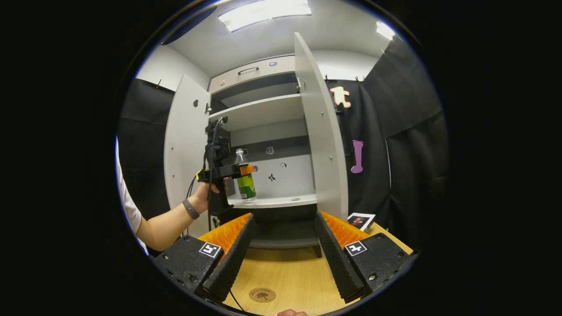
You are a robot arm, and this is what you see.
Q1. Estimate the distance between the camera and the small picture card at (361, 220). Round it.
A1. 48 centimeters

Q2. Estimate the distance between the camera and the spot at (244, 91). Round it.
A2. 61 centimeters

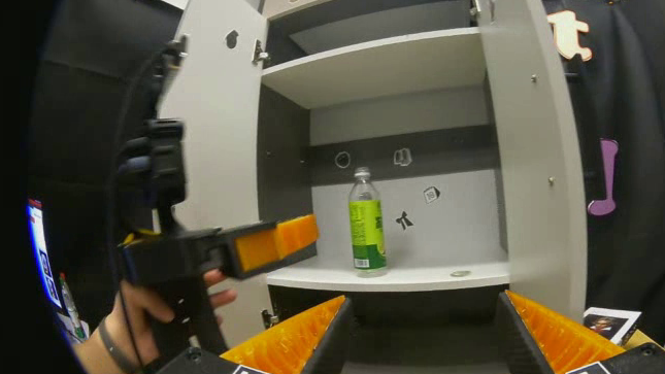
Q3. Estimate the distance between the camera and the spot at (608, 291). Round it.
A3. 62 centimeters

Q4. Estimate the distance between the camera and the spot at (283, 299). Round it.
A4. 63 centimeters

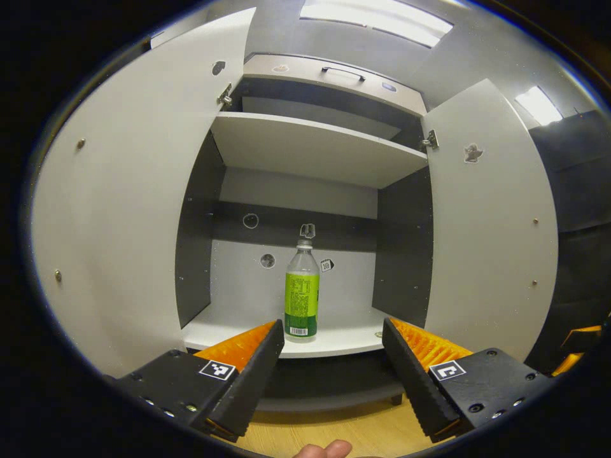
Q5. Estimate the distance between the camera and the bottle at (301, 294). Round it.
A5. 32 centimeters

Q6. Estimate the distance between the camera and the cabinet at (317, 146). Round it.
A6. 40 centimeters

